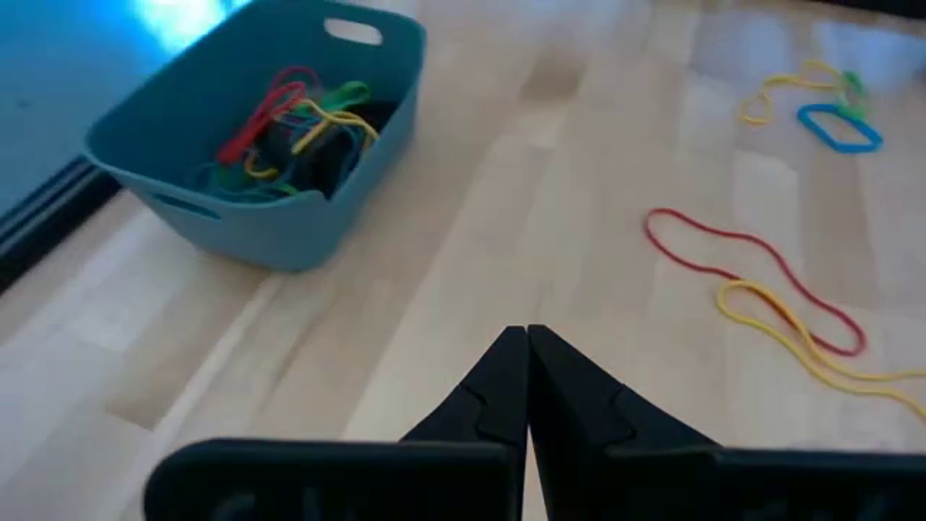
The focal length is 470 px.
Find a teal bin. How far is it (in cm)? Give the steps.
Pixel: (159, 136)
Endpoints: (185, 52), (377, 181)
Span in the image = √((377 − 185)² + (181 − 52)²) = 231 px
Real span ≈ 15.1 cm
Depth = focal length × real span ÷ span in the image = 470 × 15.1 ÷ 231 = 30.7 cm
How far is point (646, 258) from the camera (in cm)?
31.9
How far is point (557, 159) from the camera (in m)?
0.374
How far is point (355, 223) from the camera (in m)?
0.330
